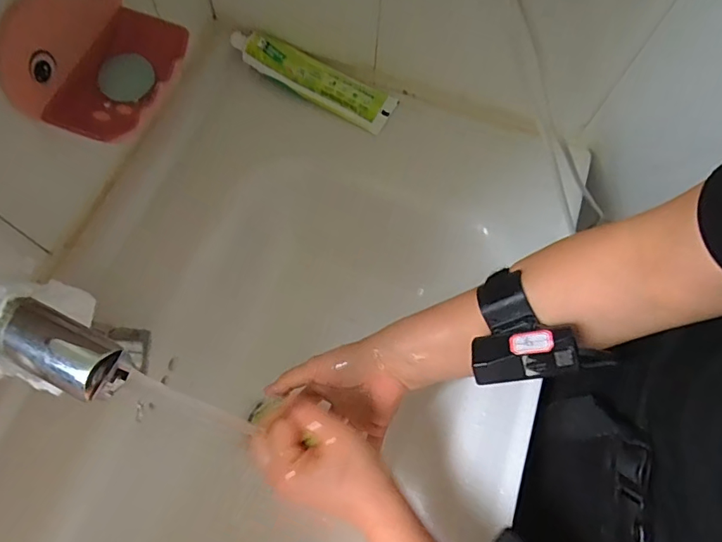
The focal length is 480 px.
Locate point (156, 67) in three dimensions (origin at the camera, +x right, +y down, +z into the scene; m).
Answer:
(-0.178, -0.178, 0.418)

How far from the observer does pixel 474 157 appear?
55.7 cm

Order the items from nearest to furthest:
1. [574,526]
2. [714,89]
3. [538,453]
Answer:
[574,526], [538,453], [714,89]

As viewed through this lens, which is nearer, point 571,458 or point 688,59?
point 571,458

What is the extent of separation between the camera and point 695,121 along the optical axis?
1.753 ft

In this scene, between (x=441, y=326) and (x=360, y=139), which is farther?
(x=360, y=139)

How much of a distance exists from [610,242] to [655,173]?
34.1 cm

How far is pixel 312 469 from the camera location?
340 mm

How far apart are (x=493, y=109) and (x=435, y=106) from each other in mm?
67

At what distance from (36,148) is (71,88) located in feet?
0.298

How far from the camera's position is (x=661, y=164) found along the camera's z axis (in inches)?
22.79

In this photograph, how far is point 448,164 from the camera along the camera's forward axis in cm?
56.0

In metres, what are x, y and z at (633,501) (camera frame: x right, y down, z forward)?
(0.188, 0.160, 0.331)

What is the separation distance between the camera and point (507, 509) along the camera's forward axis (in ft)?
1.298

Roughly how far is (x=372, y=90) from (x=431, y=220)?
17.0 cm

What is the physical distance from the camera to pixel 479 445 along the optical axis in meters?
0.437

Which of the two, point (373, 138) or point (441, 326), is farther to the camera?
point (373, 138)

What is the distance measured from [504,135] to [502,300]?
0.893ft

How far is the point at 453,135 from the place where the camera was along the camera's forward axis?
0.559 meters

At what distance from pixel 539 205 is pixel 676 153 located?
0.191 m

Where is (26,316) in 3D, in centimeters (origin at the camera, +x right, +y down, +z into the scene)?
(-14.5, 2.0, 20.7)

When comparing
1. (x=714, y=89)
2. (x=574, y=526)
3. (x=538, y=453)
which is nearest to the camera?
(x=574, y=526)

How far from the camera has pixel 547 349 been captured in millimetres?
319
